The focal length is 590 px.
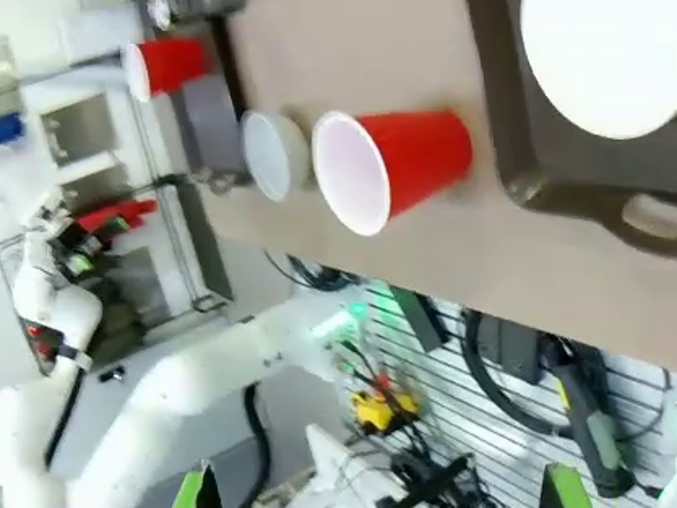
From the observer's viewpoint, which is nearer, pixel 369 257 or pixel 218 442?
pixel 369 257

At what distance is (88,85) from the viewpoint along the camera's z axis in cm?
413.1

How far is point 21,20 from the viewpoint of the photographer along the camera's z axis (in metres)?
3.74

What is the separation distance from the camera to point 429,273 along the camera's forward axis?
0.61 metres

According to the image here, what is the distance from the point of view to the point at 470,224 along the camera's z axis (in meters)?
0.53

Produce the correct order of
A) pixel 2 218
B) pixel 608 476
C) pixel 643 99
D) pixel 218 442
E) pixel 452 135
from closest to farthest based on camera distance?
pixel 643 99
pixel 452 135
pixel 608 476
pixel 2 218
pixel 218 442

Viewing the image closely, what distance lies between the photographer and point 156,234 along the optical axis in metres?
4.62

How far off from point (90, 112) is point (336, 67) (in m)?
4.13

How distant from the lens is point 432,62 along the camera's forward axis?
0.49 m

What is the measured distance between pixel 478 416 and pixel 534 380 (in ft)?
0.60

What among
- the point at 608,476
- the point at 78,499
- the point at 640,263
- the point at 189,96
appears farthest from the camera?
the point at 189,96

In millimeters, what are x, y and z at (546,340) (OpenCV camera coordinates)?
(244, 98, 655)

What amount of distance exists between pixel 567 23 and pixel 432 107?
21.3 centimetres

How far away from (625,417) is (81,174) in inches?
170.68

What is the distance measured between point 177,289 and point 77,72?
1.95 m

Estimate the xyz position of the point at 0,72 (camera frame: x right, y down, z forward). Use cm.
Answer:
(-248.5, -139.4, 371.3)

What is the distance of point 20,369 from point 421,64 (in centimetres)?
439.7

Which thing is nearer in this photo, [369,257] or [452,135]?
[452,135]

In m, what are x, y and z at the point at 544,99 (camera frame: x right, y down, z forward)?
(0.149, -0.116, 0.404)

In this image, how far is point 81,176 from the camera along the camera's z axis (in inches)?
164.98

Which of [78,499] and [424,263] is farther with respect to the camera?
[78,499]

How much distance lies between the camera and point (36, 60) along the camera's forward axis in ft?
12.61

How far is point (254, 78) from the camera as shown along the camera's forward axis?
789 mm
